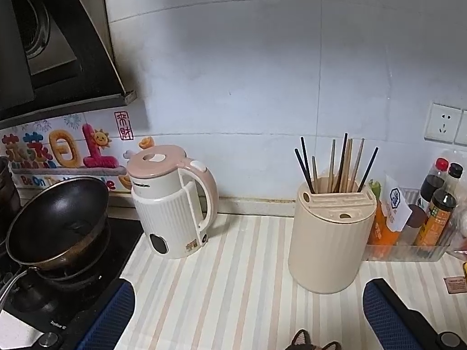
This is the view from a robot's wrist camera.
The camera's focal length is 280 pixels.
### Does the holder at (329, 240) have to move left or right to be centred horizontally in the picture?
Left

### To place the kettle at the holder at (329, 240), which direction across the image would it travel, left or right?
Right

